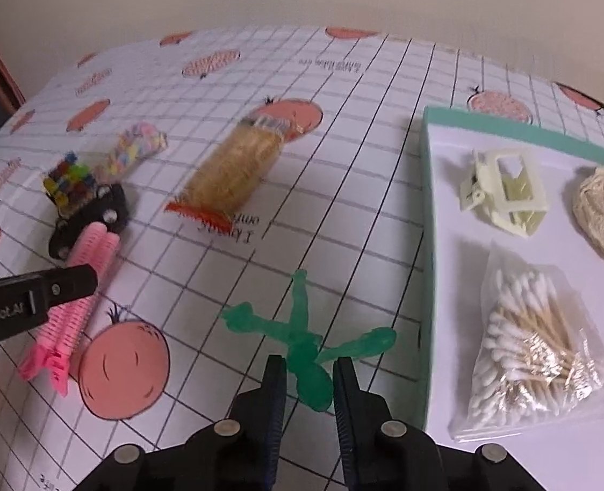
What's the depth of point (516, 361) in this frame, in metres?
Depth: 0.112 meters.
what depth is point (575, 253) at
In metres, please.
Close to 0.159 meters.
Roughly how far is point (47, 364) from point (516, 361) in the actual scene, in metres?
approx 0.237 meters
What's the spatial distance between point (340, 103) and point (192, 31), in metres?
I'd say 0.369 meters.
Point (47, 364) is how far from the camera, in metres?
The camera is 0.137 meters from point (47, 364).
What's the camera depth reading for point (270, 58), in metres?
Its depth is about 0.334 meters.
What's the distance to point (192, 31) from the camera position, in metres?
About 0.447 meters.
